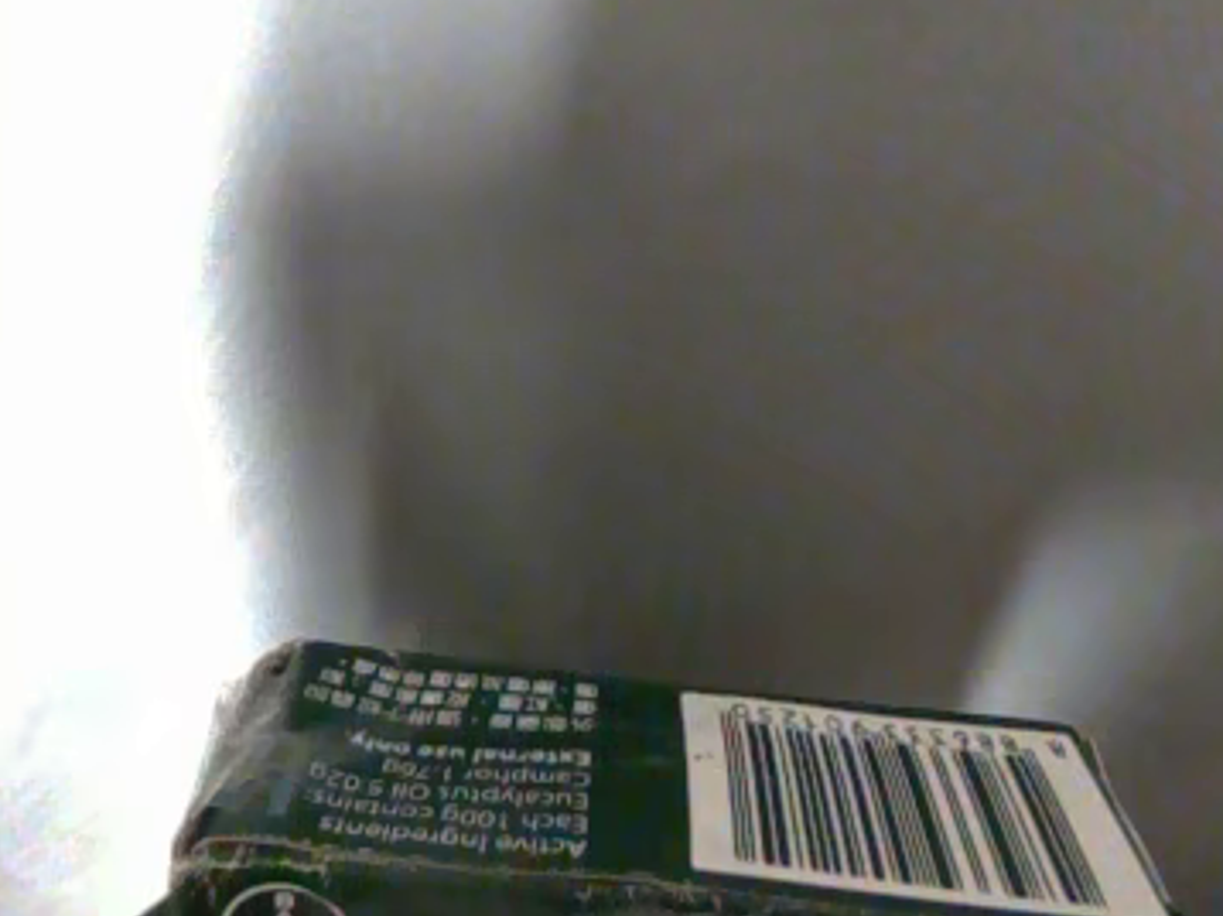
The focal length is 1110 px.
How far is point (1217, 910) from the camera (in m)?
0.145
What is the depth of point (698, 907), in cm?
6.6
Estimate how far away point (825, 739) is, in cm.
7.9
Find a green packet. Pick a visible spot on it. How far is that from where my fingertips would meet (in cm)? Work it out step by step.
Where the fingertips would meet: at (613, 913), depth ~ 9.5 cm
Green packet: at (585, 900), depth ~ 6.6 cm
Forward = object depth - fingertip depth = 6.6 - 9.5 = -2.9 cm
Right of the fingertips ~ -0.1 cm
Down from the fingertips ~ -1.1 cm
Distance = sqrt(forward**2 + right**2 + down**2) = sqrt((-2.9)**2 + (-0.1)**2 + (-1.1)**2) = 3.1 cm
